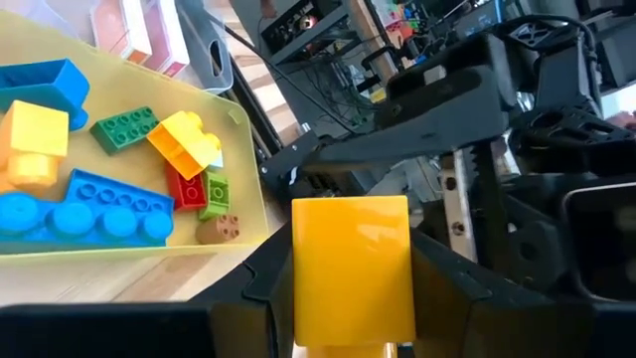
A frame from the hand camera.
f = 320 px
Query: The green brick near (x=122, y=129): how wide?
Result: ~3.2 cm.
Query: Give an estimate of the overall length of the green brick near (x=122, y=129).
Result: ~6.3 cm.
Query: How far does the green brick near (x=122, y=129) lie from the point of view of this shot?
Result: ~32.9 cm.
